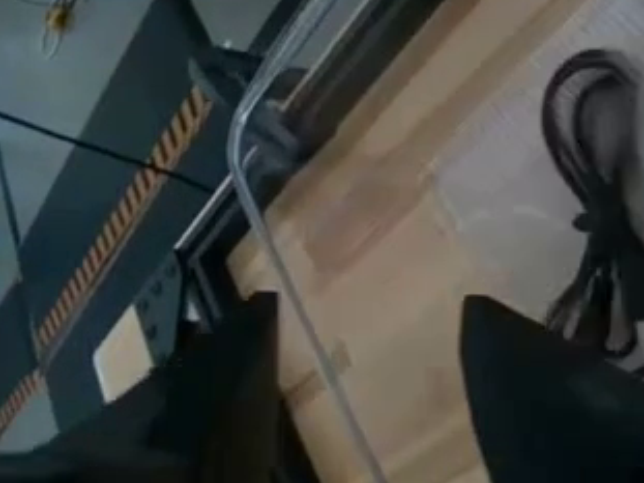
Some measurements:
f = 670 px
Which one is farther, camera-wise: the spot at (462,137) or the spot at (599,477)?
the spot at (462,137)
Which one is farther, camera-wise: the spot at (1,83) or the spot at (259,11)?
the spot at (1,83)
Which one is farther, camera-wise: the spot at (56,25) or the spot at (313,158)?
the spot at (56,25)
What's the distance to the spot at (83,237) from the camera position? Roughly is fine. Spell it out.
eight feet
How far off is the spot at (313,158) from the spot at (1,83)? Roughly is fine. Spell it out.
eleven feet
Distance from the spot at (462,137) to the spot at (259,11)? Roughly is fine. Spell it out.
five feet
